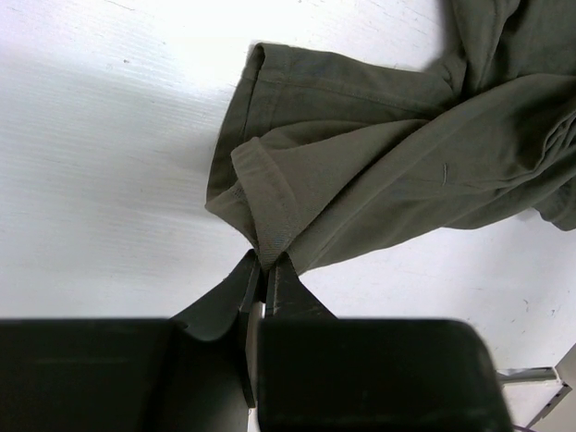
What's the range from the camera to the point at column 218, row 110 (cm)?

~25.0 centimeters

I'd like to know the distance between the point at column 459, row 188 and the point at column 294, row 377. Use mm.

~322 millimeters

